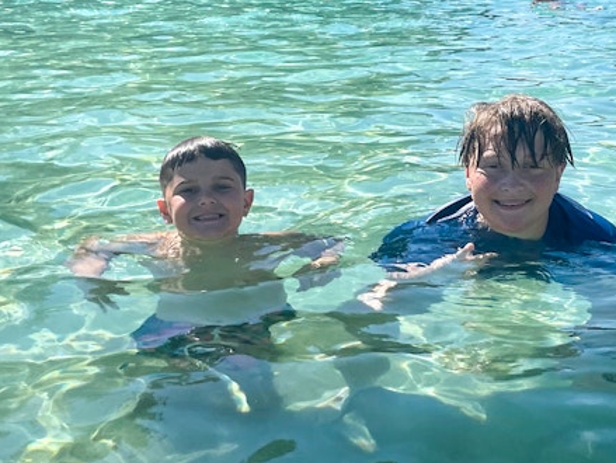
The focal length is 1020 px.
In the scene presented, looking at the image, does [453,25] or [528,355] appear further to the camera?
[453,25]

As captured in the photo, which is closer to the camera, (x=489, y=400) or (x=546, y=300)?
(x=489, y=400)

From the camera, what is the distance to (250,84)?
872cm

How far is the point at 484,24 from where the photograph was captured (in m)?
13.0

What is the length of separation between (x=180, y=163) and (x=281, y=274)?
608 millimetres

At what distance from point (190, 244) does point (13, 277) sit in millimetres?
762

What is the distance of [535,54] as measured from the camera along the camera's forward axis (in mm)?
10147

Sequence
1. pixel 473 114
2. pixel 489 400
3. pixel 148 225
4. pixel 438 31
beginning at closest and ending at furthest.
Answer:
pixel 489 400 < pixel 473 114 < pixel 148 225 < pixel 438 31

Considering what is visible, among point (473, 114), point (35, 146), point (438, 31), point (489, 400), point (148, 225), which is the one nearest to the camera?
point (489, 400)

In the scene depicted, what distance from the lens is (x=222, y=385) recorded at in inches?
124

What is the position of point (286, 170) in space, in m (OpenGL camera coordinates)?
(-0.12, 0.35, -5.89)

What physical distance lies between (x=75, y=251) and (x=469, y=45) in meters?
7.39

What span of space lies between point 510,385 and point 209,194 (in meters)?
1.38

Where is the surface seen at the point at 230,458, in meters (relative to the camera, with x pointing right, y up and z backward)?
(-0.20, -0.59, -2.74)

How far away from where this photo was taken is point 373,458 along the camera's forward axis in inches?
107

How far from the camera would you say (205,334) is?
3532 millimetres

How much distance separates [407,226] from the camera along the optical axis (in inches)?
163

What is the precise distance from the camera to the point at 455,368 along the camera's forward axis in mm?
3223

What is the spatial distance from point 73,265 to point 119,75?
5.25m

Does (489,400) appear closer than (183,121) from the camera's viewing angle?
Yes

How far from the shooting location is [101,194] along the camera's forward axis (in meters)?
5.48

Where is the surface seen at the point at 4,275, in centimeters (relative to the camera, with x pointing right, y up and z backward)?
(-123, -18, -432)

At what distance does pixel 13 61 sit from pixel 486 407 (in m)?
8.24
